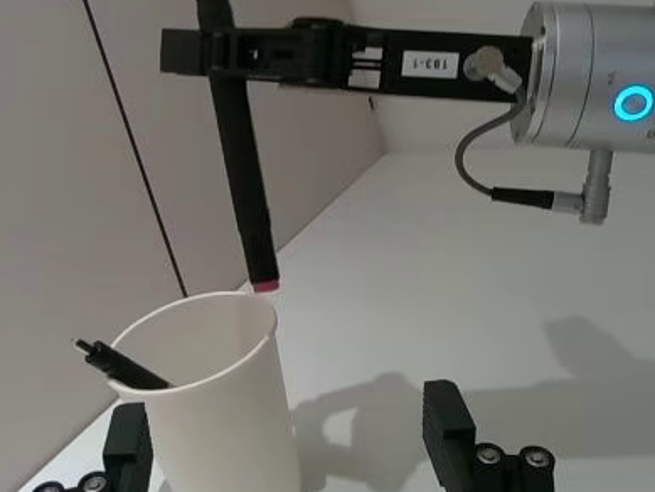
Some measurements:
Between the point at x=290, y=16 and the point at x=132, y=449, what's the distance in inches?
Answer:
23.1 in
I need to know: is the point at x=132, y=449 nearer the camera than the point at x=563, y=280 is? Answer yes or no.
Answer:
Yes
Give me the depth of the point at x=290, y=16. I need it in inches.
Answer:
26.3 in
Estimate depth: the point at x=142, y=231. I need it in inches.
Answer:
20.0 in
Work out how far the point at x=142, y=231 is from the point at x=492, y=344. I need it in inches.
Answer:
10.6 in
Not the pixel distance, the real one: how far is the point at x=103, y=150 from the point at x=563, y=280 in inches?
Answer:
13.9 in
